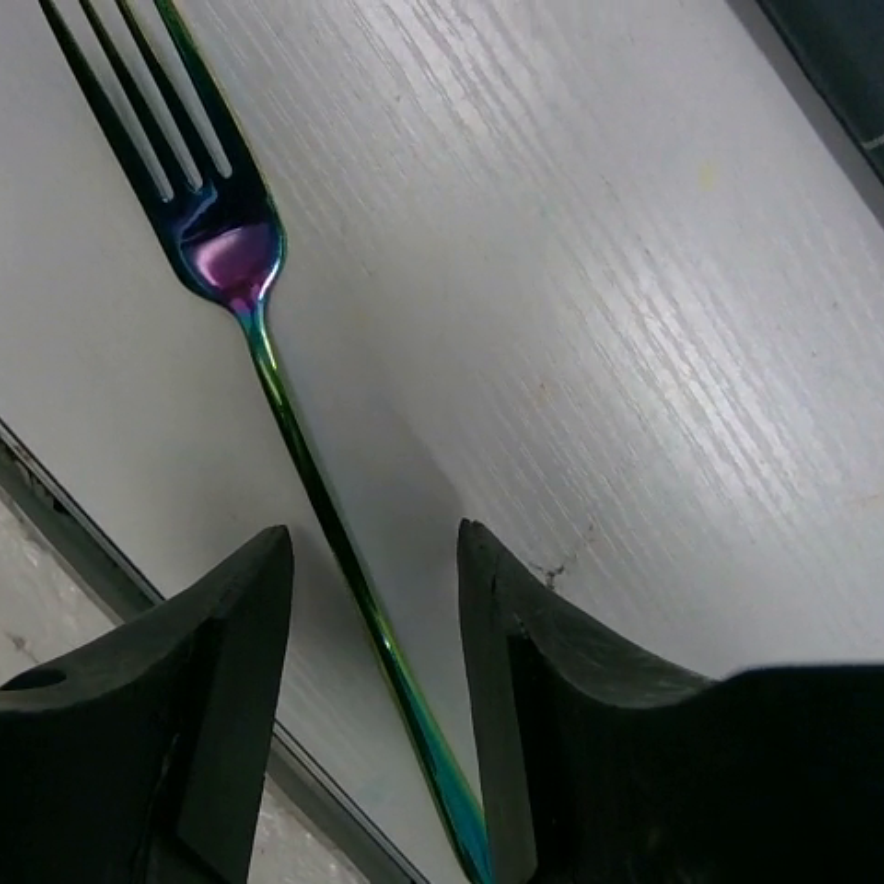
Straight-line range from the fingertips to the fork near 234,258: 64 millimetres.
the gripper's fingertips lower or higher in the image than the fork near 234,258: Lower.
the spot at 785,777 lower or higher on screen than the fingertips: Lower.
